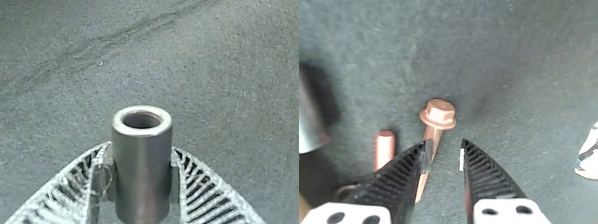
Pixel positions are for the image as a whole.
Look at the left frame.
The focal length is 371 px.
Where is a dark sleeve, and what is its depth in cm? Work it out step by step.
Location: (141, 176)
Edge pixels: (115, 166), (170, 166)
Size in pixels = 170 - 115 = 55 px
Actual size: about 1.8 cm
Distance = focal length * actual size / size in pixels = 371 * 1.8 / 55 = 12.1 cm
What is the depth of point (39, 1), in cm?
27.0
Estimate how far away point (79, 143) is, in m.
0.21
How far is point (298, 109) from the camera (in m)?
0.25
